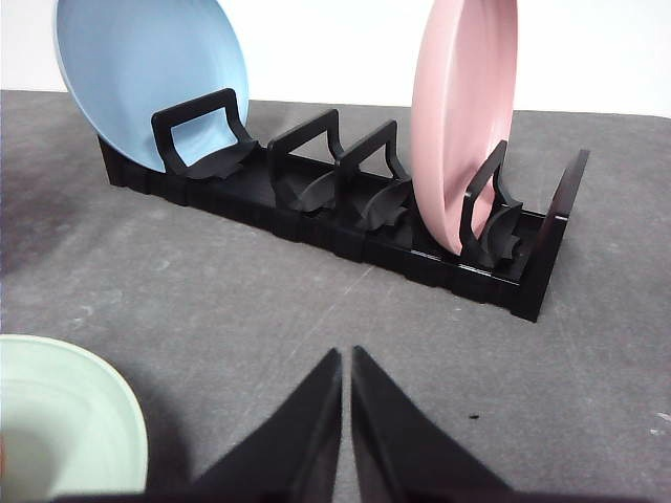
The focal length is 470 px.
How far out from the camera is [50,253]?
0.36m

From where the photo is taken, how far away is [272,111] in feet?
2.16

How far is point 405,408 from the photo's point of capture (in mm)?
91

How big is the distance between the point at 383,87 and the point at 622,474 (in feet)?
1.88

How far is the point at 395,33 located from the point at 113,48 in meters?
0.37

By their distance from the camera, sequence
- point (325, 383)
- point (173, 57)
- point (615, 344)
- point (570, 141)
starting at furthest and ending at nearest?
point (570, 141)
point (173, 57)
point (615, 344)
point (325, 383)

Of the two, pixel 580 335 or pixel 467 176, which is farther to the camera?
pixel 467 176

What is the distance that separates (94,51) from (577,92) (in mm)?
597

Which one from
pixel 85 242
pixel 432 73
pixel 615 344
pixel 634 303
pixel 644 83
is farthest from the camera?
pixel 644 83

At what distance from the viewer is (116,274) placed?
1.129 ft

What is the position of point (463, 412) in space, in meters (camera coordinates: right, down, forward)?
(0.063, 0.086, 0.253)

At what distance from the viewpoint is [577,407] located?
0.26 metres

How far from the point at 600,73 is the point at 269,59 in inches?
17.84

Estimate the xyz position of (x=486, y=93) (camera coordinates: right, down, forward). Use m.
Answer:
(0.116, -0.127, 0.387)

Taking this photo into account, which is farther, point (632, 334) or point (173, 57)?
point (173, 57)

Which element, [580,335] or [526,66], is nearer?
[580,335]

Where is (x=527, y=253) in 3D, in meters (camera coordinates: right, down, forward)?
(0.141, 0.002, 0.365)

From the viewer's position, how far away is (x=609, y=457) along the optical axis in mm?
233

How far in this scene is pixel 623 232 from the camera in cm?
41.1

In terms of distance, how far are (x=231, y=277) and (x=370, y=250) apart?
105mm

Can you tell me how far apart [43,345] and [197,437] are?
9.6cm

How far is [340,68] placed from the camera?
0.67m

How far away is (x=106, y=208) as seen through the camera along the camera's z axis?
0.42 meters
